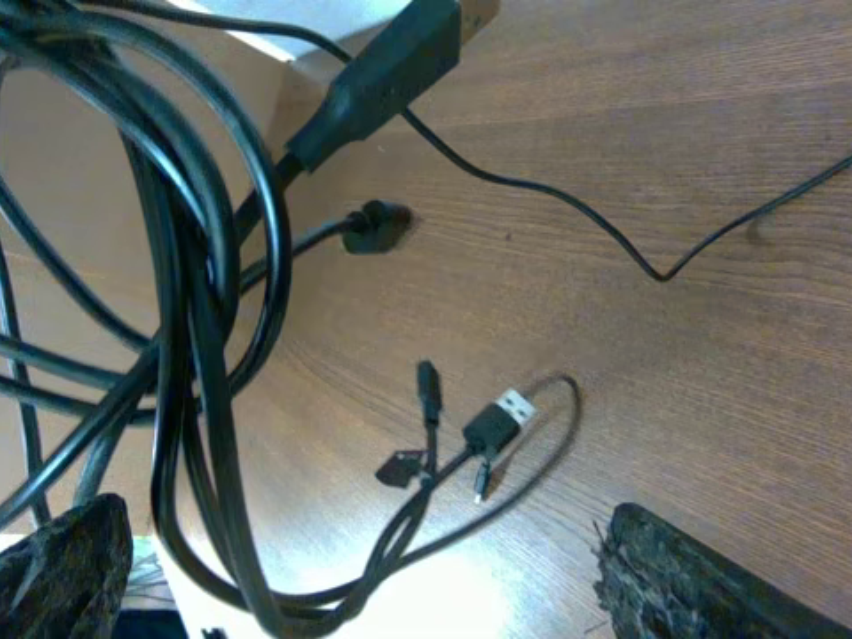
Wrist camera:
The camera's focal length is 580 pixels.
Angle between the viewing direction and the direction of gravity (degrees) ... 52°
